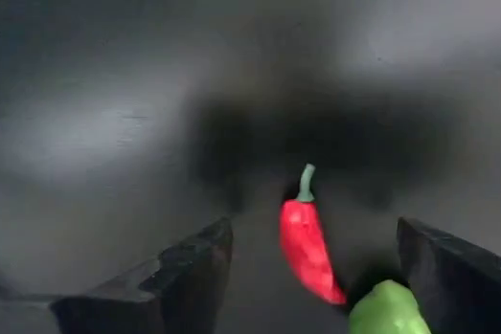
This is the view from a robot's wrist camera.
(1) How far is the red chilli at (303, 245) from me, looking through this camera?
Solution: The camera depth at the red chilli at (303, 245) is 0.12 m.
(2) Give the up/down error between the gripper's forward axis and the red chilli at (303, 245), measured in the wrist camera view.
Solution: Aligning the fingers with the red chilli at (303, 245), as seen in the wrist camera, takes a vertical move of 0.01 m down.
(3) Give me the fingertip distance to the green pepper at (386, 321).
Solution: The straight-line distance between the gripper tips and the green pepper at (386, 321) is 0.04 m.
